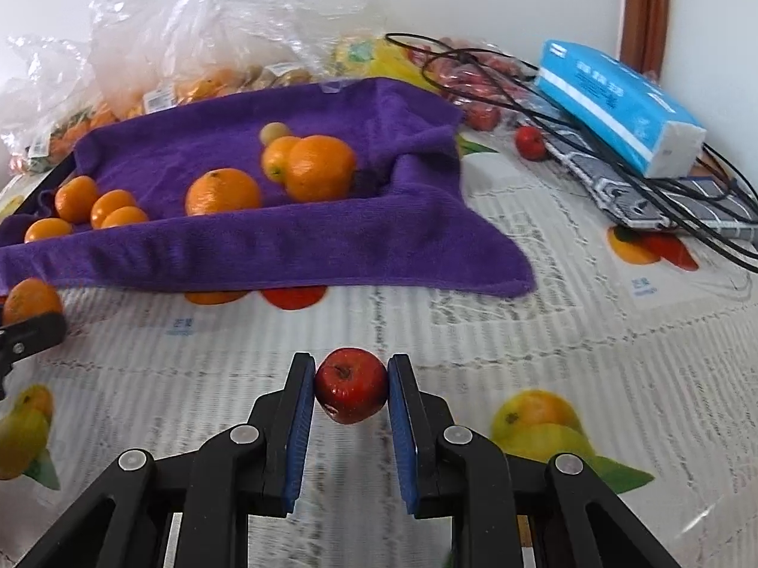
Which border of the frame, right or left, lies furthest from the orange at (222, 189)?
Options: left | right
Answer: right
Suppose the camera faces due south. Is the small red fruit at (352, 378) on the west or east side of the orange at (222, 189)?
Options: east | west
Answer: west
